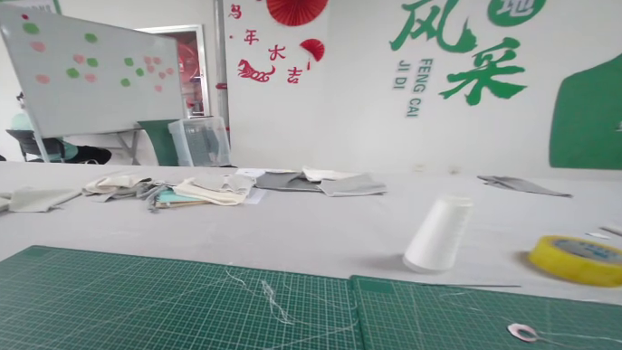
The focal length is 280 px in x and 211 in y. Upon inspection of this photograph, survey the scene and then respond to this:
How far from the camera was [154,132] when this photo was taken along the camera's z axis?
234.0cm

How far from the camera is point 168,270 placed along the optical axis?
415 mm

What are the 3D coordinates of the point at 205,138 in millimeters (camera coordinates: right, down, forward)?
(-1036, -480, 2649)

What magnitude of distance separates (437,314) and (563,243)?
0.351m

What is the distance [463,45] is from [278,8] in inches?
65.13

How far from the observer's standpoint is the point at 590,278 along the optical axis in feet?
1.744

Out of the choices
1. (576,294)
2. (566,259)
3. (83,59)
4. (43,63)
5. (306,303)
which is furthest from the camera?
(83,59)

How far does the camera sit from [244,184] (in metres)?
0.837

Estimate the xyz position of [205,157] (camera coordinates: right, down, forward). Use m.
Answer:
(-1.078, -0.244, 2.735)

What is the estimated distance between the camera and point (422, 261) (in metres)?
0.499

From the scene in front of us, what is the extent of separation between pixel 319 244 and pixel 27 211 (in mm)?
837

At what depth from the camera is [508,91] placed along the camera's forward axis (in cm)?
312.6

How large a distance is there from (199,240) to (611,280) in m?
0.688

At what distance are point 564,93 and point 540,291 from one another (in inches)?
134.22

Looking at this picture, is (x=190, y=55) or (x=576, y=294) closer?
(x=576, y=294)

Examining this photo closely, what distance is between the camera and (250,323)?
0.325 meters

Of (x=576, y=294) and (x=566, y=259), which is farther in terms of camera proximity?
(x=566, y=259)

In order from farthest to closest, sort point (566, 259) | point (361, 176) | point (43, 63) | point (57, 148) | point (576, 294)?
point (57, 148)
point (43, 63)
point (361, 176)
point (566, 259)
point (576, 294)

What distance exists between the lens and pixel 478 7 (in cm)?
273.2

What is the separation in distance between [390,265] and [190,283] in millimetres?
345

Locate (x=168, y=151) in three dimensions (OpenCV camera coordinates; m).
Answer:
(-1.321, -0.299, 2.423)

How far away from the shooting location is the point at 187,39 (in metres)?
2.815

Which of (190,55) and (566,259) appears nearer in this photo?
(566,259)
